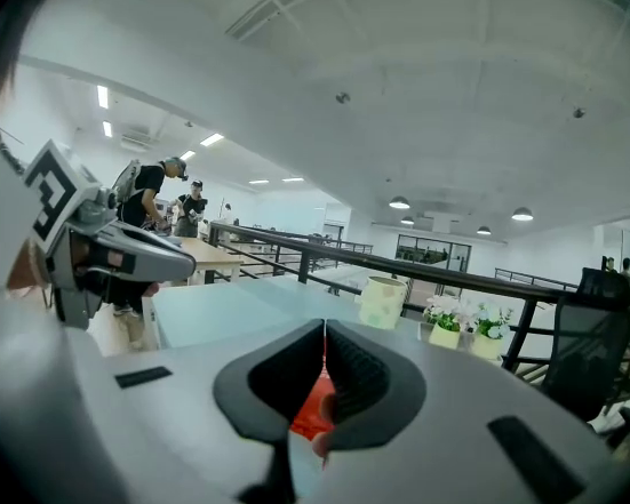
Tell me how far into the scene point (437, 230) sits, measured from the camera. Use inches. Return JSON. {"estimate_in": 204.9}
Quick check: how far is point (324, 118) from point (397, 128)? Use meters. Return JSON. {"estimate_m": 1.433}
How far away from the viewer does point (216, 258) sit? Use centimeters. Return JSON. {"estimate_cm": 131.7}
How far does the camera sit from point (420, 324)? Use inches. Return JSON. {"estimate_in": 24.9}
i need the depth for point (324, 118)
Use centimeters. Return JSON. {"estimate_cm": 272.0}
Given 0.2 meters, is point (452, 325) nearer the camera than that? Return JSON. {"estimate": false}
